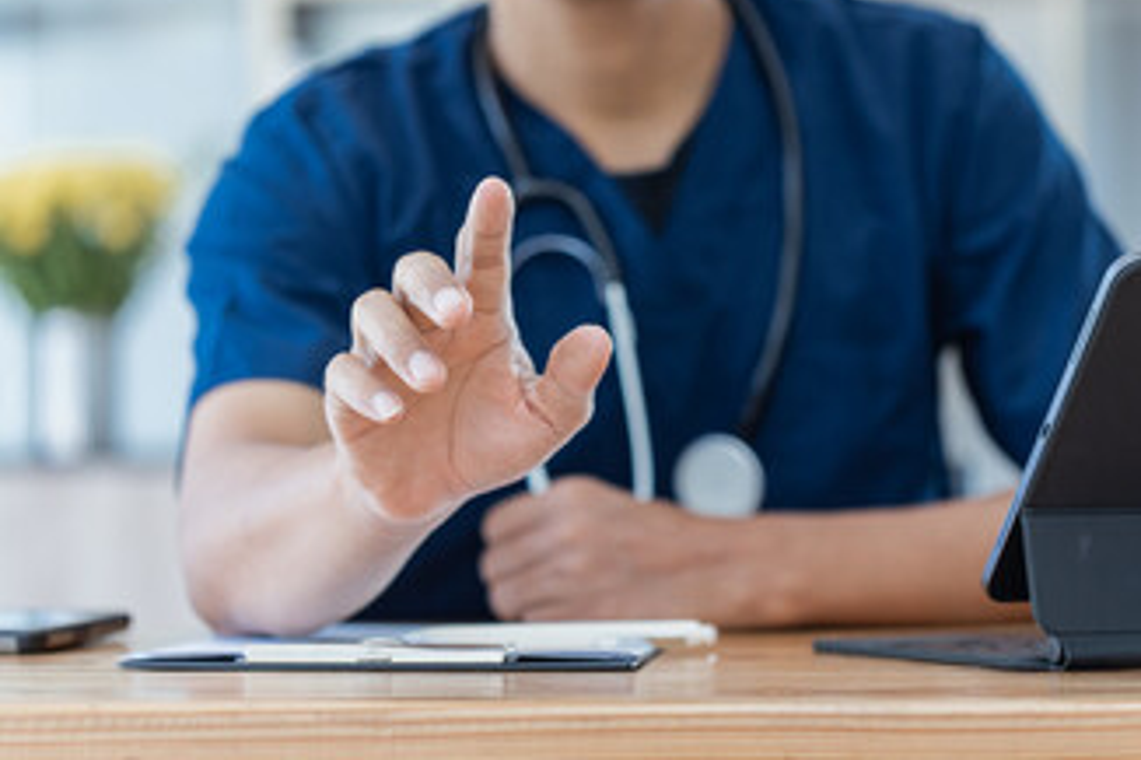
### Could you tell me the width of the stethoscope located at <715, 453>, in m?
0.16

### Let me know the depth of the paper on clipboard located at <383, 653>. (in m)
1.42

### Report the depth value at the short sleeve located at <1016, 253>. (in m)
2.04

